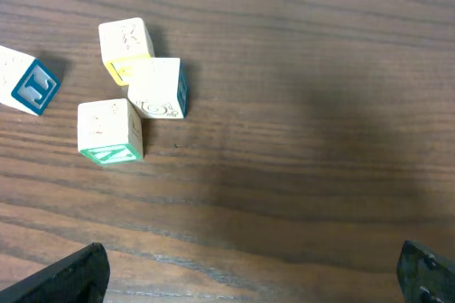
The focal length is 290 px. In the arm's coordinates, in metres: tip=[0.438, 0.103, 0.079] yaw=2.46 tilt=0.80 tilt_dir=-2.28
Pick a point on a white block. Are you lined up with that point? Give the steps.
White block: at (158, 86)
Where the gripper would land if lowered vertically: (243, 271)
Gap right in the image ≈ -0.054 m
Gap up in the image ≈ 0.107 m
Image right, in the arm's axes = (cos(yaw), sin(yaw)) = (cos(2.46), sin(2.46)) = (-0.777, 0.630)
Image up, in the arm's axes = (-sin(yaw), cos(yaw)) = (-0.630, -0.777)
Move = gap right · image right + gap up · image up = -0.054 · (-0.777, 0.630) + 0.107 · (-0.630, -0.777) = (-0.025, -0.117) m
Target = tip + move = (0.438, 0.103) + (-0.025, -0.117) = (0.413, -0.014) m
Length of the move = √((-0.025)² + (-0.117)²) = 0.120 m
Lined up (within 0.02 m)? 0.120 ≥ 0.02, so no
